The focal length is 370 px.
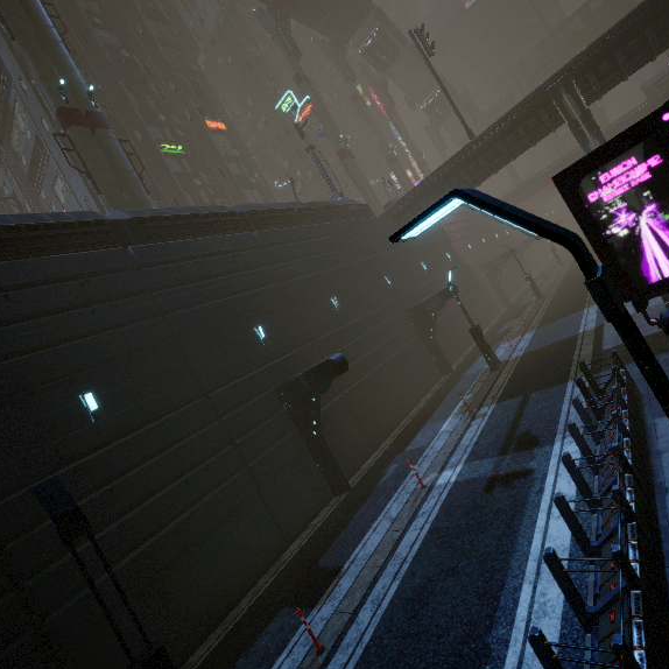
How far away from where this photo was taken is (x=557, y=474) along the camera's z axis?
28.3ft

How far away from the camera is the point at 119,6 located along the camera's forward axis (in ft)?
111

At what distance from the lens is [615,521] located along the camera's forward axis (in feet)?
18.6

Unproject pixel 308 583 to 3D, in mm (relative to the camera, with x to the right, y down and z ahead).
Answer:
(-687, 6706, 10273)

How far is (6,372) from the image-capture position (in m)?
9.92

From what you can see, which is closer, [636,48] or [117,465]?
[117,465]

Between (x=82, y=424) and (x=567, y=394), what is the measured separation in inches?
582

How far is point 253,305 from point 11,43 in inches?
1024

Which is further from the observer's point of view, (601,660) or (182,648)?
(182,648)

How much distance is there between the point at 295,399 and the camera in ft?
47.6

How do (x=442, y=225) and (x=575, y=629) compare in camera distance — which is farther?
(x=442, y=225)

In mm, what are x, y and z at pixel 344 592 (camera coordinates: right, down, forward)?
(256, 6166, 9073)

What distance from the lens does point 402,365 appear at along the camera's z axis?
72.1ft

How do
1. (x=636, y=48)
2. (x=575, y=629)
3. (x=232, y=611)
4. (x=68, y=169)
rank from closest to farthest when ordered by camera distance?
(x=575, y=629) < (x=232, y=611) < (x=636, y=48) < (x=68, y=169)

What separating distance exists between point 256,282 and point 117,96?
24250 millimetres

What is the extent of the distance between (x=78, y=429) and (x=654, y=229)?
14.7 m

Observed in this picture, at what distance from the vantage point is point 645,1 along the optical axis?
16.6 meters

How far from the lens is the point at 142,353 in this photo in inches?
493

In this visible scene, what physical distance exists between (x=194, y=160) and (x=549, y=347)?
104 feet

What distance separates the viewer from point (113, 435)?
11094mm

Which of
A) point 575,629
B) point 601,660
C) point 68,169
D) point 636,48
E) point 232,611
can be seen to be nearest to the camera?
point 601,660

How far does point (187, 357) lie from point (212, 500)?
486 centimetres

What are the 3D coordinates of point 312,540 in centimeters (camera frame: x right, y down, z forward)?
(-69, 678, 1253)
